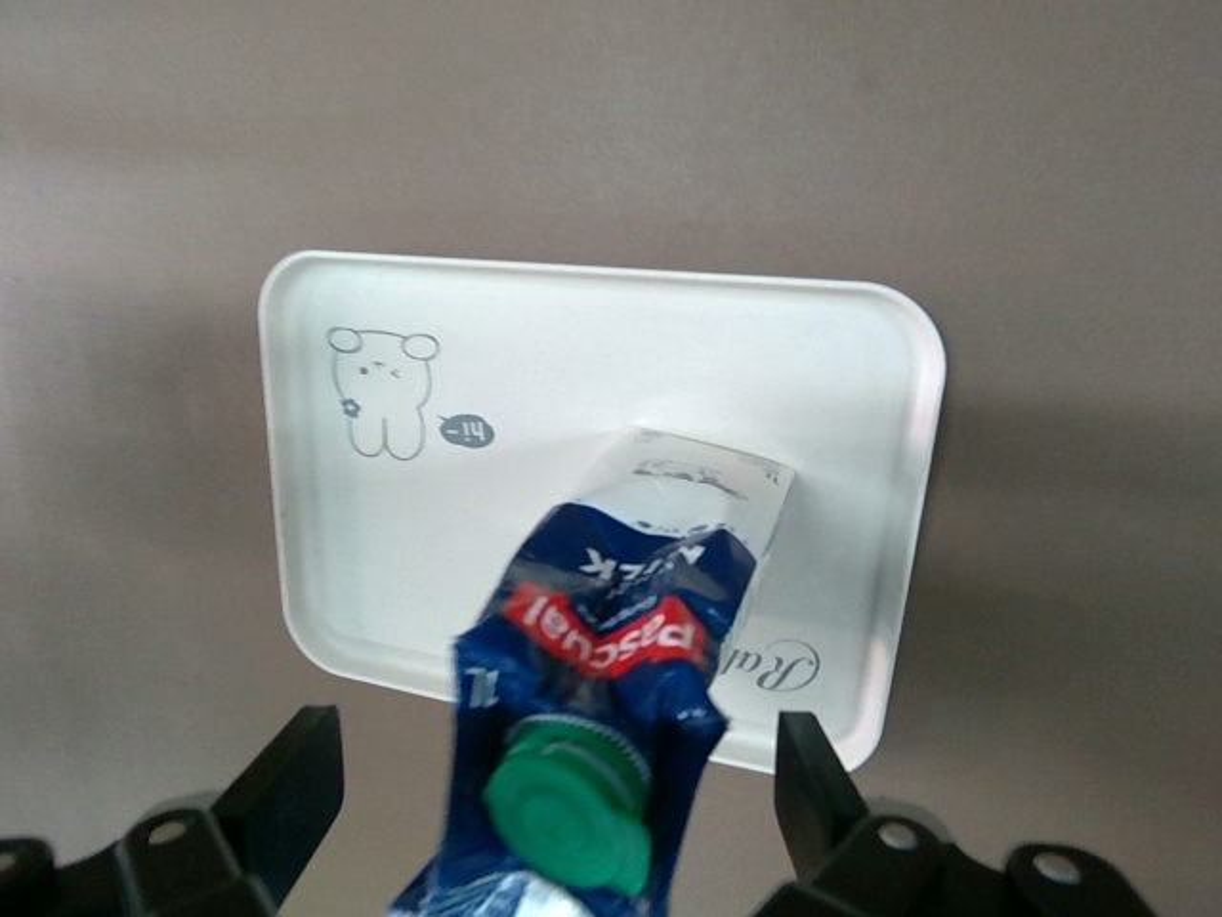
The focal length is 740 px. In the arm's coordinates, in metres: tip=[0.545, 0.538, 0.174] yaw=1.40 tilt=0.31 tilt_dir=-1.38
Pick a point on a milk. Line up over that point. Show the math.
Milk: at (621, 633)
Spot straight below the gripper: (566, 730)
Offset right in the image ≈ 0.012 m
Offset up in the image ≈ 0.021 m
Image right, in the arm's axes = (cos(yaw), sin(yaw)) = (cos(1.40), sin(1.40)) = (0.170, 0.985)
Image up, in the arm's axes = (-sin(yaw), cos(yaw)) = (-0.985, 0.170)
Move = offset right · image right + offset up · image up = 0.012 · (0.170, 0.985) + 0.021 · (-0.985, 0.170) = (-0.019, 0.015) m
New position = tip + move = (0.545, 0.538) + (-0.019, 0.015) = (0.526, 0.553) m
Length of the move = √((-0.019)² + 0.015²) = 0.024 m
Lined up already (within 0.02 m)? 0.024 ≥ 0.02, so no
